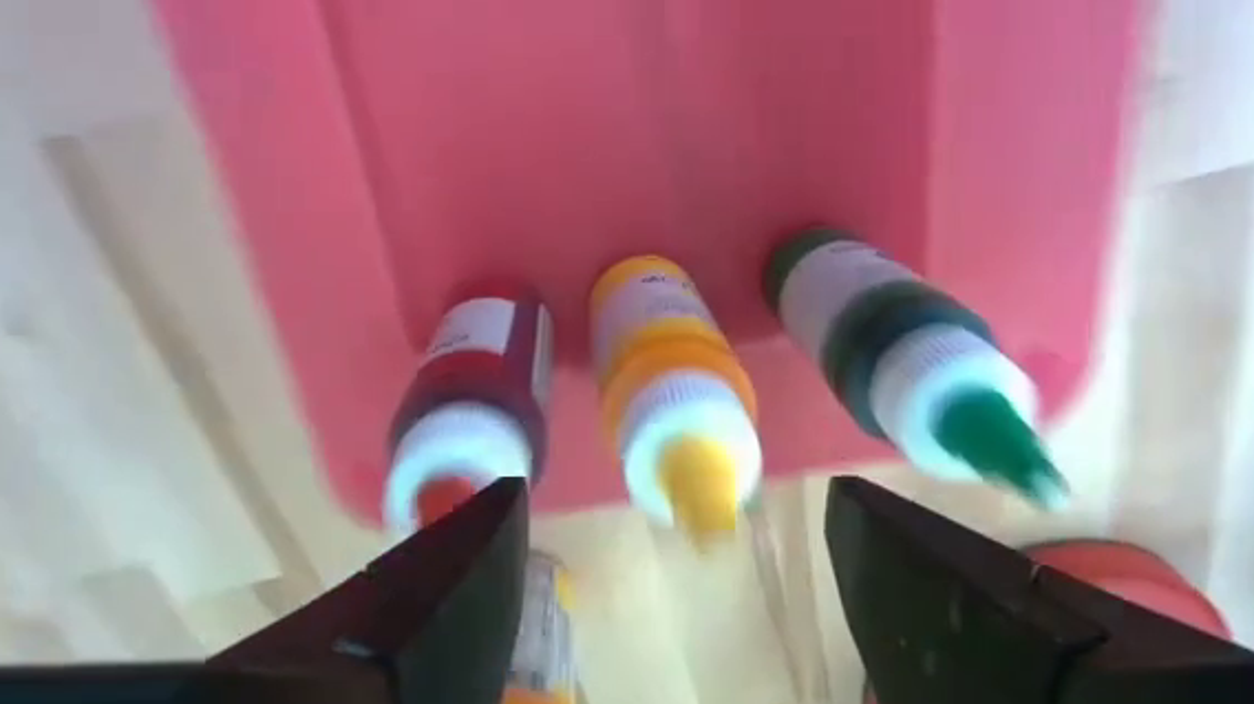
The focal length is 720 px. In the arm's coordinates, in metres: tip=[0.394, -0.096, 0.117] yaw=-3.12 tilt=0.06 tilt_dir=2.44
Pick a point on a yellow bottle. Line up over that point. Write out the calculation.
Yellow bottle: pixel (676, 387)
Where the gripper would land: (674, 433)
Offset right in the picture ≈ 0.001 m
Offset up in the picture ≈ 0.006 m
Picture right, in the arm's axes = (cos(yaw), sin(yaw)) = (cos(-3.12), sin(-3.12)) = (-1.000, -0.022)
Picture up, in the arm's axes = (-sin(yaw), cos(yaw)) = (0.022, -1.000)
Move = offset right * picture right + offset up * picture up = 0.001 * (-1.000, -0.022) + 0.006 * (0.022, -1.000) = (-0.001, -0.006) m
Target = tip + move = (0.394, -0.096) + (-0.001, -0.006) = (0.393, -0.102) m
Length of the move = sqrt((-0.001)^2 + (-0.006)^2) = 0.006 m
Lined up before the move (within 0.02 m)? 0.006 < 0.02, so yes
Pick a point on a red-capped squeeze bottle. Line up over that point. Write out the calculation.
Red-capped squeeze bottle: pixel (469, 418)
Where the gripper would land: (674, 433)
Offset right in the picture ≈ -0.040 m
Offset up in the picture ≈ 0.001 m
Picture right, in the arm's axes = (cos(yaw), sin(yaw)) = (cos(-3.12), sin(-3.12)) = (-1.000, -0.022)
Picture up, in the arm's axes = (-sin(yaw), cos(yaw)) = (0.022, -1.000)
Move = offset right * picture right + offset up * picture up = -0.040 * (-1.000, -0.022) + 0.001 * (0.022, -1.000) = (0.040, 0.000) m
Target = tip + move = (0.394, -0.096) + (0.040, 0.000) = (0.434, -0.096) m
Length of the move = sqrt(0.040^2 + 0.000^2) = 0.040 m
Lined up before the move (within 0.02 m)? 0.040 >= 0.02, so no
